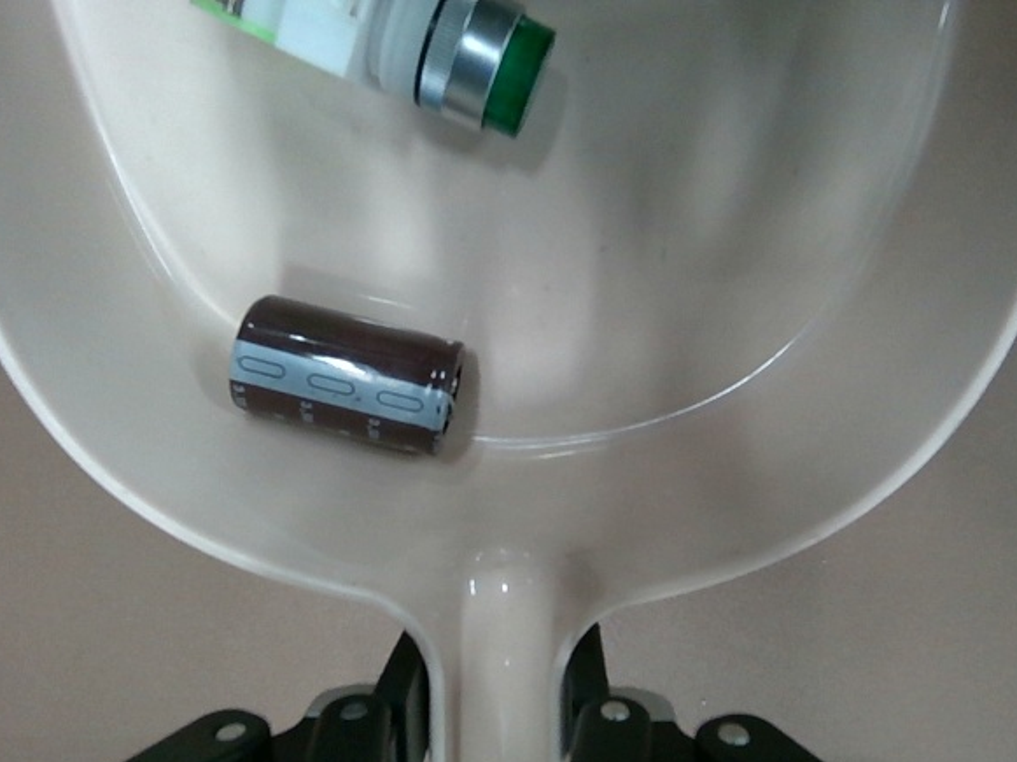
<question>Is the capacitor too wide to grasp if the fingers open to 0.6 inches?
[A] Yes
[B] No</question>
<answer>[A] Yes</answer>
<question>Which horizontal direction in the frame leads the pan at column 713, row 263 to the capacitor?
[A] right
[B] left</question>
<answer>[B] left</answer>
